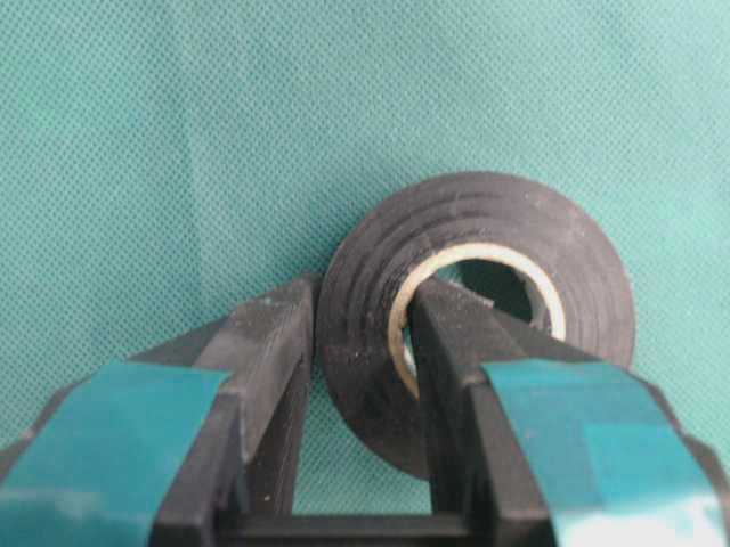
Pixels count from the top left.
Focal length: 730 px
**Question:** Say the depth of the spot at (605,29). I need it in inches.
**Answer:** Depth: 6.2 inches.

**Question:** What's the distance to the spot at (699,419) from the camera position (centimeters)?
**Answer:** Close to 16.9 centimeters.

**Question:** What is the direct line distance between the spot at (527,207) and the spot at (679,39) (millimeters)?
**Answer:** Best guess: 61 millimeters.

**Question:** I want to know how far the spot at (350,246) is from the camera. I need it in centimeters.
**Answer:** It's about 13.7 centimeters away.

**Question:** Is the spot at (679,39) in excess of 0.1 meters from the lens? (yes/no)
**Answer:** yes

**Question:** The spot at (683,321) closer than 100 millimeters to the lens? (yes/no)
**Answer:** no

